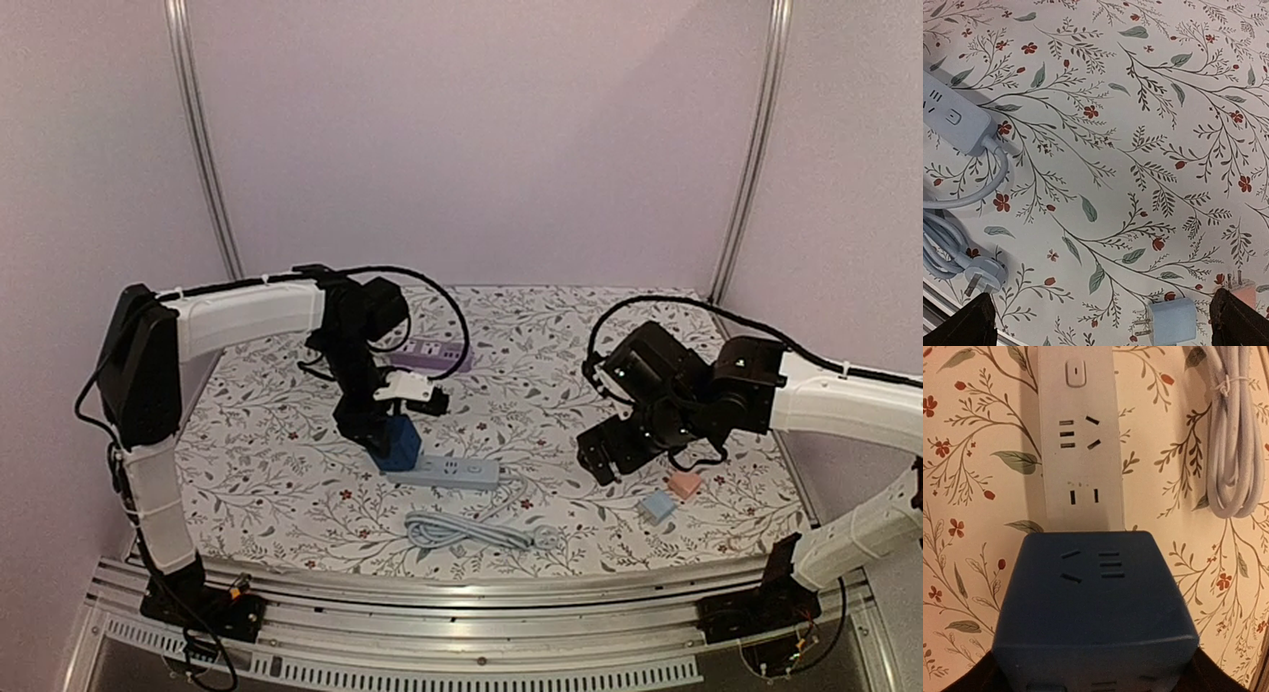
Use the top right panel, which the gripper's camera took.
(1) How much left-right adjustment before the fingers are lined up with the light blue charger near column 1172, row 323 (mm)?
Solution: 65 millimeters to the right, more or less.
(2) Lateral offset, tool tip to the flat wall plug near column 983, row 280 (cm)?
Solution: 10.7 centimeters to the left, more or less.
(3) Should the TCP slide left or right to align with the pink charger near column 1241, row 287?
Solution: The answer is right.
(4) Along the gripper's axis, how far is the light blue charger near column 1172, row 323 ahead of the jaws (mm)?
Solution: About 64 millimeters.
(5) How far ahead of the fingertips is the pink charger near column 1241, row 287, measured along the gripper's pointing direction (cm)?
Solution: Around 8.2 centimeters forward.
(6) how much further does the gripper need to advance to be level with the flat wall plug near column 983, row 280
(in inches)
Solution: I'd say 3.3 inches.
